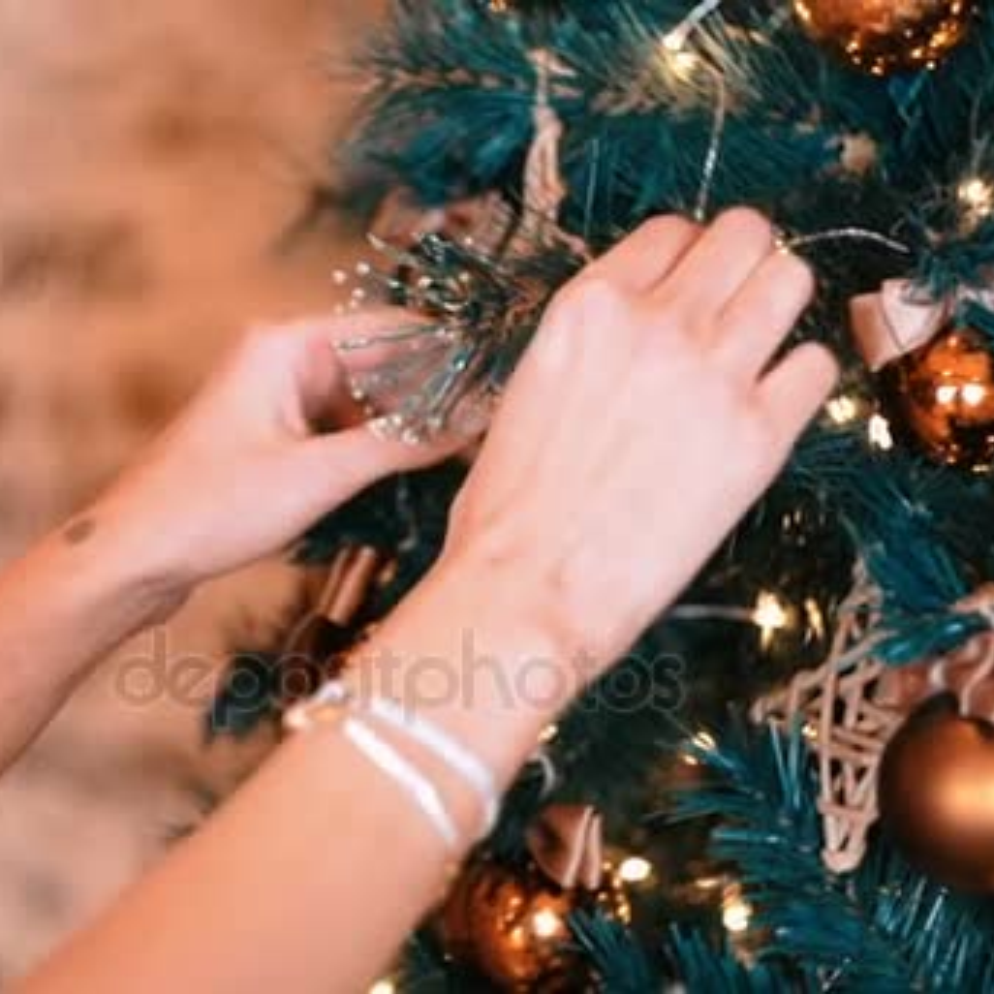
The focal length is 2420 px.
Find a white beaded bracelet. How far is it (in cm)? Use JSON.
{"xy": [390, 760], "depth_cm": 59.4}
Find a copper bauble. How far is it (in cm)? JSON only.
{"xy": [983, 797], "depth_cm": 66.1}
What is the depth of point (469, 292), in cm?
72.8
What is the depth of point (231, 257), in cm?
111.8
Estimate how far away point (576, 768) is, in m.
0.831
